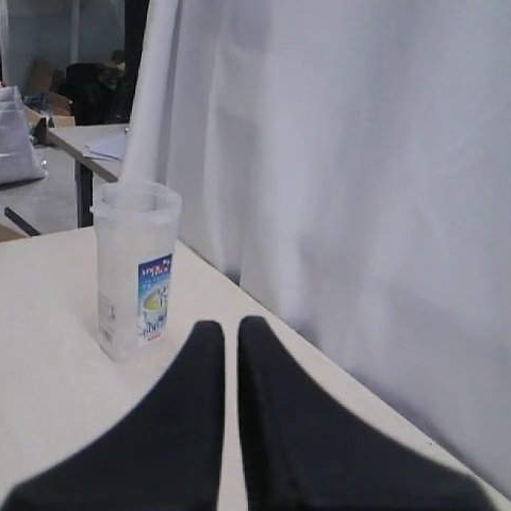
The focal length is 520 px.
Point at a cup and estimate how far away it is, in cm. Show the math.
Location: (129, 279)
Edge pixels: (136, 181), (136, 355)
Apparent size = 355 - 181 = 174 px
True size: about 17.8 cm
Depth = focal length * true size / apparent size = 520 * 17.8 / 174 = 53.2 cm
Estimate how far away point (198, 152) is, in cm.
71.3
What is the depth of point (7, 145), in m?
2.953
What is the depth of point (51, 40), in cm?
420.6
